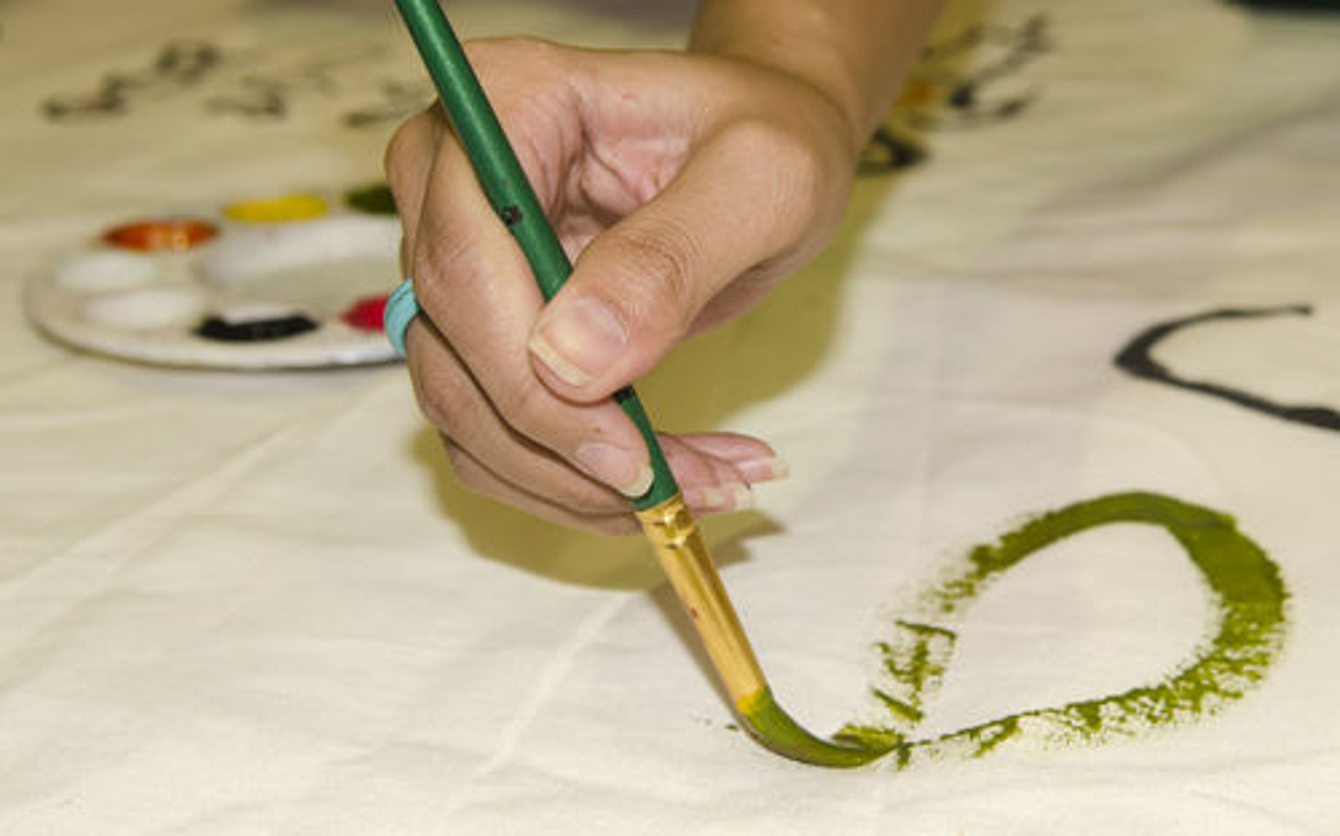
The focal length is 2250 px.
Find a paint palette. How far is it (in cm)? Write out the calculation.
Pixel: (231, 285)
Edges: (28, 306), (397, 269)
Apparent span = sqrt((397 - 28)^2 + (306 - 269)^2) = 371 px
Physical span: about 14.5 cm
Depth = focal length * physical span / apparent span = 2250 * 14.5 / 371 = 87.9 cm
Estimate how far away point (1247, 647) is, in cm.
62.5
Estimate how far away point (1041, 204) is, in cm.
92.4
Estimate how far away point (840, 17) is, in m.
0.763
